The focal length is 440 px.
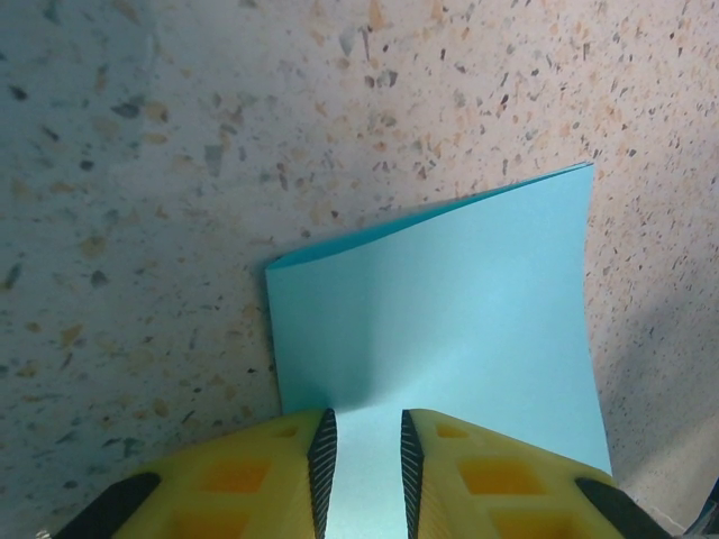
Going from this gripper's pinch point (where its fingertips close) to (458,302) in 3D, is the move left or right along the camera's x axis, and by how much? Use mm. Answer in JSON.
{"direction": "right", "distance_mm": 22}

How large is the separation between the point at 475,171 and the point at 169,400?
0.074 m

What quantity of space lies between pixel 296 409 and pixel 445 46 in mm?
74

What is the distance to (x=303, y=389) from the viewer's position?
0.283ft

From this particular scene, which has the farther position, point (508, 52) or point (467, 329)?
point (467, 329)

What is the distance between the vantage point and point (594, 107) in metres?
0.112

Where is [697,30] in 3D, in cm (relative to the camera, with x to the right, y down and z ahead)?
(10.0, -7.1, 12.9)

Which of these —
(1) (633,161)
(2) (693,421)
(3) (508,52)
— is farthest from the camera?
(2) (693,421)

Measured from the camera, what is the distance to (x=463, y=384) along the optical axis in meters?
0.116

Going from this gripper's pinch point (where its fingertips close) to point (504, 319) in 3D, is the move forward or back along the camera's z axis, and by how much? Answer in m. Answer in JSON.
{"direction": "forward", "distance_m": 0.024}

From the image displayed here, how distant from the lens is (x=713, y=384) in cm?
31.2

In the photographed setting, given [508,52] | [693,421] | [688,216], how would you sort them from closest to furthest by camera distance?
[508,52], [688,216], [693,421]

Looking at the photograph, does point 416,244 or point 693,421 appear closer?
point 416,244

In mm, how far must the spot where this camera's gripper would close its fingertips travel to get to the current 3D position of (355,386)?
9

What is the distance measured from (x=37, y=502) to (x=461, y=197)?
3.56 inches

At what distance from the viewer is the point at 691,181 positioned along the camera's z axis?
0.539ft

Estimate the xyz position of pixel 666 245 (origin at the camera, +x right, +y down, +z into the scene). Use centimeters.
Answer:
(12.2, -0.9, 17.2)

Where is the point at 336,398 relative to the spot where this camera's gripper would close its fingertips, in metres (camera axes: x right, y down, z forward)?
(-0.006, -0.007, -0.001)

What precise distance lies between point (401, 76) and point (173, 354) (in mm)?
60

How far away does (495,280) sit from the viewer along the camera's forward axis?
0.109 metres

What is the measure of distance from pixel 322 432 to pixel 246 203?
0.044 meters

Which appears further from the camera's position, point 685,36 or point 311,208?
point 685,36

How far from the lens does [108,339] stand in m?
0.062

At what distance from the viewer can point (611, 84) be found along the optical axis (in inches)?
4.44

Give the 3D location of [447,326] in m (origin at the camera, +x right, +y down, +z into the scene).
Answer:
(0.021, 0.014, 0.104)

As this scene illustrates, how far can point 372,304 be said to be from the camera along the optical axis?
0.291 ft
